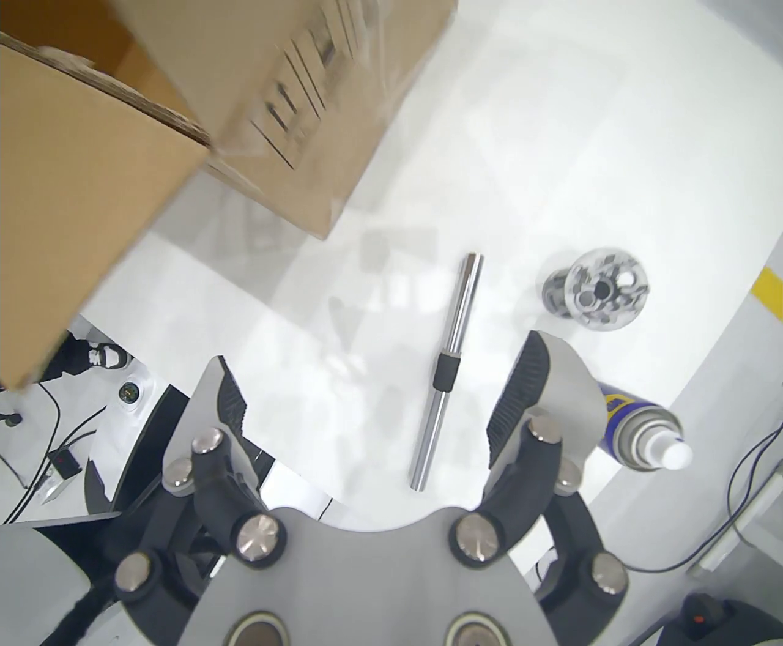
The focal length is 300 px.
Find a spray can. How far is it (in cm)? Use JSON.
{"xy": [643, 431], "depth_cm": 16.9}
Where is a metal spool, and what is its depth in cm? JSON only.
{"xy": [597, 287], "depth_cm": 20.6}
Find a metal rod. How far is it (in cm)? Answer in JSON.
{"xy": [446, 374], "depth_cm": 26.5}
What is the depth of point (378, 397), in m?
0.289
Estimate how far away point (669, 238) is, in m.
0.242
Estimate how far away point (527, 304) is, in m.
0.265
